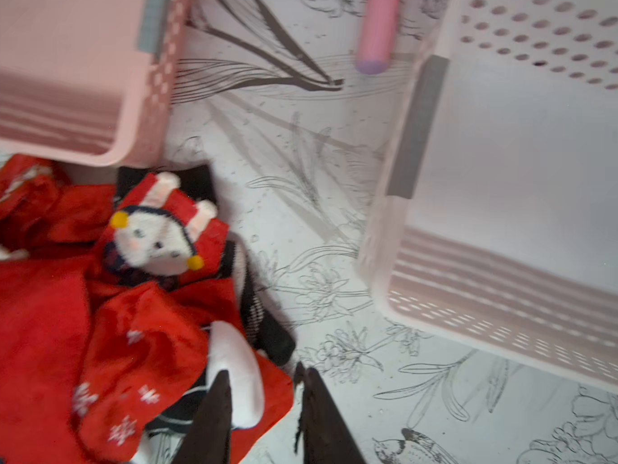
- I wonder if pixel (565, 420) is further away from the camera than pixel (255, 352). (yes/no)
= yes
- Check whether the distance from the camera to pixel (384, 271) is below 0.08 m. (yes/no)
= no
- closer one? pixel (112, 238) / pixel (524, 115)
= pixel (112, 238)
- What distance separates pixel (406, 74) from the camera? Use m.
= 0.266
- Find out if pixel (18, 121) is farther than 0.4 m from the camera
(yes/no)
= no
